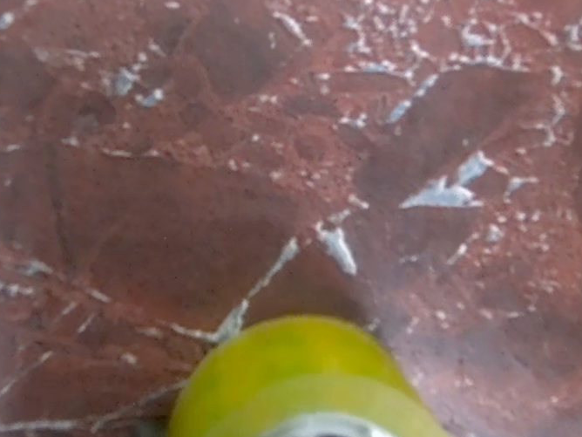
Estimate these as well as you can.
Q: Now determine: the point at (x=554, y=436) or the point at (x=311, y=367), which is farther from the camera?
A: The point at (x=554, y=436).
Q: Estimate the distance between the camera and the point at (x=536, y=93).
A: About 10.7 cm.
Q: What's the depth to the point at (x=433, y=105)?
A: About 10.2 cm.
